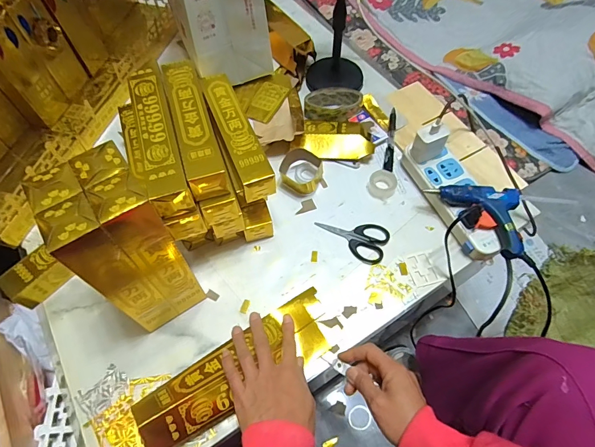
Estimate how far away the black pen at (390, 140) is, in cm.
64.0
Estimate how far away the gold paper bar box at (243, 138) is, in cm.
51.9
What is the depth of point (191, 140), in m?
0.449
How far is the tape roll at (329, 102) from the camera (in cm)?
66.7
